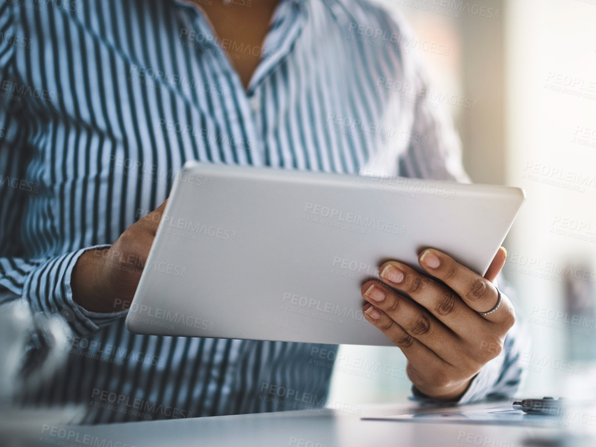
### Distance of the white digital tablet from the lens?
39.9 cm

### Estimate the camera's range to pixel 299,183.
35.9 cm

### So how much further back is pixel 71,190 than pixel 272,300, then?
13.0 cm

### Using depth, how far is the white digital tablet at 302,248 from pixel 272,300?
5.8 cm

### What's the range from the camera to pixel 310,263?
41.1 cm

